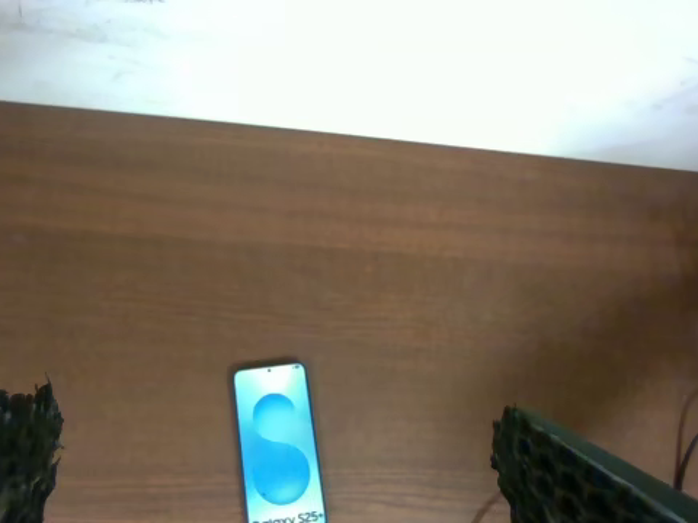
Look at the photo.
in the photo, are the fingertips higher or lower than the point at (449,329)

The fingertips are lower in the photo.

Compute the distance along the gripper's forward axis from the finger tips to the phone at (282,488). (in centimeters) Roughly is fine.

That'd be 24cm.

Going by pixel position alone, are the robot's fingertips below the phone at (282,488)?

No.

